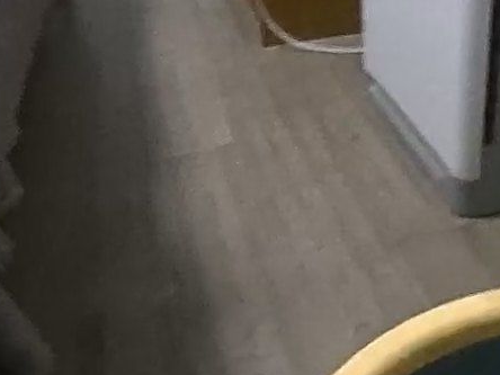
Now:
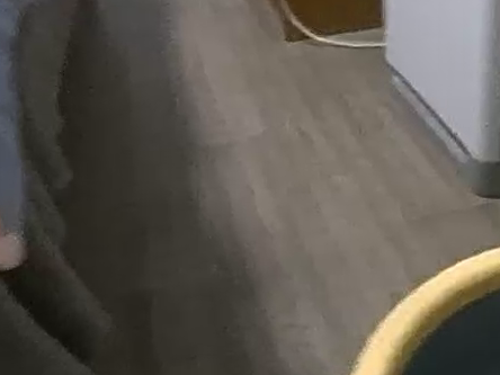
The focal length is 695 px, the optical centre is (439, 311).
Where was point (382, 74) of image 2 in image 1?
[359, 83]
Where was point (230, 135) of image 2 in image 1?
[198, 146]
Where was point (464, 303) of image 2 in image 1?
[423, 362]
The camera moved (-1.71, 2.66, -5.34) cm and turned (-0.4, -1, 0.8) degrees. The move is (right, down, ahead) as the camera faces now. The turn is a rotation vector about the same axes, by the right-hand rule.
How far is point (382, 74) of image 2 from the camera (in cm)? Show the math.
Match in image 1: (359, 83)
Lens distortion: too large to triangulate
Depth by eye ≈ 116.2 cm
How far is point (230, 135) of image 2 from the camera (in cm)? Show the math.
Match in image 1: (198, 146)
Lens distortion: too large to triangulate
Depth by eye ≈ 100.0 cm
